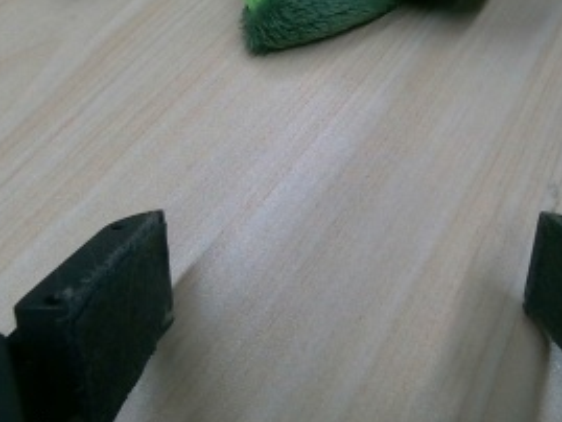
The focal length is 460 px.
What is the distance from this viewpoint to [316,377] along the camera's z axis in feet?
0.316

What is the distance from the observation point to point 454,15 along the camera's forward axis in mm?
144

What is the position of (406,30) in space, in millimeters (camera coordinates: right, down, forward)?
(40, -58, 142)

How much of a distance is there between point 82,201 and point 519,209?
11.1 centimetres

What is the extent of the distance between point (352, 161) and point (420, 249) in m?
0.030

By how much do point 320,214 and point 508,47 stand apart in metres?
0.084

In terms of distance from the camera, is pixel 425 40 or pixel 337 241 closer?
pixel 337 241

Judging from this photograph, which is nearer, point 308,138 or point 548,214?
point 548,214

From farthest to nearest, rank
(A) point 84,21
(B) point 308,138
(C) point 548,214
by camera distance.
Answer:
1. (A) point 84,21
2. (B) point 308,138
3. (C) point 548,214

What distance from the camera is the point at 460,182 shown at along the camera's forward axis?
0.116m

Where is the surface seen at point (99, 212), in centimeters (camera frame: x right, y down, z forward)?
(-4.6, 0.0, 11.8)

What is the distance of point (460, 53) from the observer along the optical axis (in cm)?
13.7

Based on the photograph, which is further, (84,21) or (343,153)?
(84,21)

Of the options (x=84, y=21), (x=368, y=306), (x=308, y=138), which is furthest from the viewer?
(x=84, y=21)

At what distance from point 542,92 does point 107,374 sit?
0.132 meters

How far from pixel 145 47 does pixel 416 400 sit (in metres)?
0.126

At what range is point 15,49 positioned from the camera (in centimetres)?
14.6

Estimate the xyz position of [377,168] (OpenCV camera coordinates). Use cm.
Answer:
(2.6, -1.1, 11.9)

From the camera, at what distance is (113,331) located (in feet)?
0.225

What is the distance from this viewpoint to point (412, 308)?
0.102m

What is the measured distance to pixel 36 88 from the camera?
0.138 m

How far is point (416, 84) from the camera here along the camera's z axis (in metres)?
0.132

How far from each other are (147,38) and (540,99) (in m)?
0.121
